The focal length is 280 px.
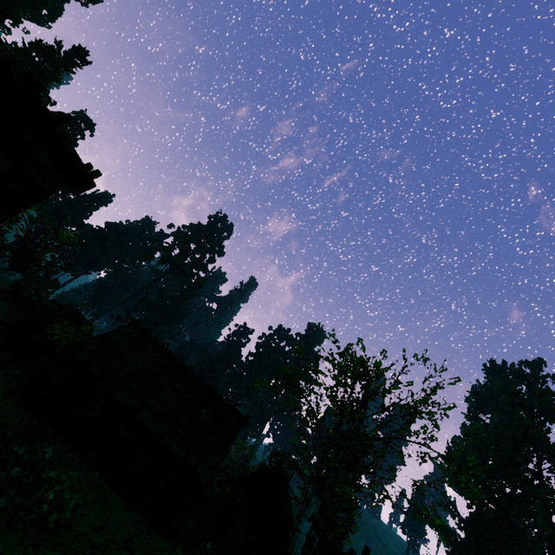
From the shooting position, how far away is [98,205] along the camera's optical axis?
2975 inches

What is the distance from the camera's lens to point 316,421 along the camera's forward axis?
19234 millimetres

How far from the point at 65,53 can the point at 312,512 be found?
246ft

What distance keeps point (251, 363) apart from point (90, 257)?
51.6 m

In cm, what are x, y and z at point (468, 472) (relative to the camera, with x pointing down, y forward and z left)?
(4534, 6462, -4453)

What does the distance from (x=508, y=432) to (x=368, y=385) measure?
5764 cm

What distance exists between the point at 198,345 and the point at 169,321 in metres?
11.7

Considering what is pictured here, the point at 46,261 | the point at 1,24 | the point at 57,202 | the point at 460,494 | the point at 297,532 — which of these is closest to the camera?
the point at 297,532

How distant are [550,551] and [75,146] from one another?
117 metres

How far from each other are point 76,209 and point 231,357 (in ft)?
185

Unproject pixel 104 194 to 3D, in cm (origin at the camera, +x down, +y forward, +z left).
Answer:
(-2246, 7525, 4691)

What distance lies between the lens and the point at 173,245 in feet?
252

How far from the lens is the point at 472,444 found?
6844 cm

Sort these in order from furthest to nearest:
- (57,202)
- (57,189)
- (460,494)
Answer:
(460,494) → (57,202) → (57,189)

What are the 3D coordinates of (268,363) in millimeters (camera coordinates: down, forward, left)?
(24350, 78312, 2570)

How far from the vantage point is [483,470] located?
201 ft

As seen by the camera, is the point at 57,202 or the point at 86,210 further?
the point at 86,210

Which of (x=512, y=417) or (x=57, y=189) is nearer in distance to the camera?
(x=57, y=189)

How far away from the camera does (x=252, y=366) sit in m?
78.0

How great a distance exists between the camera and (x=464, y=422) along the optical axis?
71562 mm

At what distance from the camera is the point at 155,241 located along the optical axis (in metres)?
73.7

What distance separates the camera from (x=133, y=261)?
3014 inches

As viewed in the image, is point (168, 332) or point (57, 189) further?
point (168, 332)
